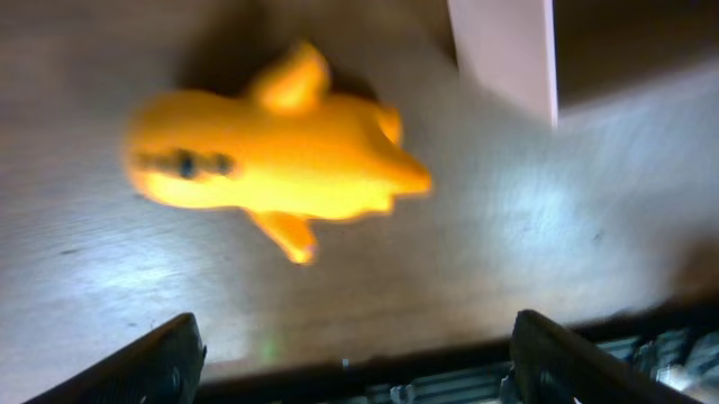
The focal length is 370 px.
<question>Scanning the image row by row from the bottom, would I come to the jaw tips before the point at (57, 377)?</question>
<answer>no</answer>
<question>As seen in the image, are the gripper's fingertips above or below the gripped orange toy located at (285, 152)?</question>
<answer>below</answer>
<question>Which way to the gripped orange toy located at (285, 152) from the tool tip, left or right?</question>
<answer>left</answer>
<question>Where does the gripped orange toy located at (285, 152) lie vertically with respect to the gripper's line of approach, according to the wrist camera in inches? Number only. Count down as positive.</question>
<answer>-0.8</answer>
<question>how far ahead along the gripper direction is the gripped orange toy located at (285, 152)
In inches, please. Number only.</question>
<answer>3.4</answer>
